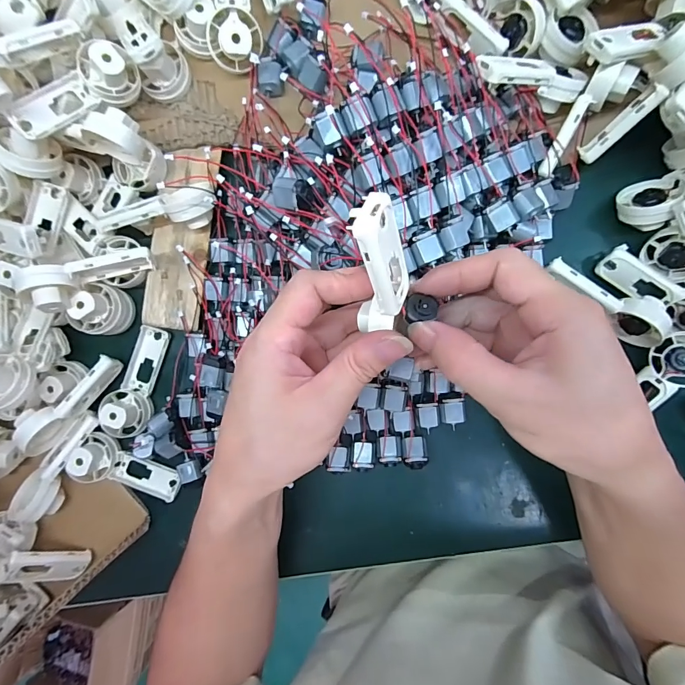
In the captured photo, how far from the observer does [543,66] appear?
0.269 m

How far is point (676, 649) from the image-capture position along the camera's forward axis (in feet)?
0.844

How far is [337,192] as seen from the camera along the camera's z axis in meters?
0.267

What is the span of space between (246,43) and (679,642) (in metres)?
0.500

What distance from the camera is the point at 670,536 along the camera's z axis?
0.207 meters

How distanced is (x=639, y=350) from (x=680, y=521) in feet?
0.458

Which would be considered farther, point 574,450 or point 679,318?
point 679,318

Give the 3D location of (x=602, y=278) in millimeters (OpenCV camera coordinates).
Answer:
(201, -49, 306)

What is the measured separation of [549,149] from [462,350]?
204 millimetres

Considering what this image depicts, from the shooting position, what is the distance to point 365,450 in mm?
311

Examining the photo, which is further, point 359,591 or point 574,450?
point 359,591

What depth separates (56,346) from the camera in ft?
1.040

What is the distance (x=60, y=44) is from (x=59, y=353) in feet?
0.740

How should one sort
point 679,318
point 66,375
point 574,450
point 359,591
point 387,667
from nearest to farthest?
1. point 574,450
2. point 387,667
3. point 679,318
4. point 66,375
5. point 359,591

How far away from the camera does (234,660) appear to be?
265 mm

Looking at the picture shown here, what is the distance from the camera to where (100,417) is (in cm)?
31.5

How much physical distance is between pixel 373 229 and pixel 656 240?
262 mm

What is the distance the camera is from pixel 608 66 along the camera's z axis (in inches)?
10.27

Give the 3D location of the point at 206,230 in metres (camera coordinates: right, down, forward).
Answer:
(-0.111, -0.091, 0.321)

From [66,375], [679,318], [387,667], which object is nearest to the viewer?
[387,667]

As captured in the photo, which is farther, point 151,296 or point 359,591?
point 359,591

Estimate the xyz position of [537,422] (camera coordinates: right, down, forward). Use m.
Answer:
(0.087, 0.036, 0.176)

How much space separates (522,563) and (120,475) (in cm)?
37.0
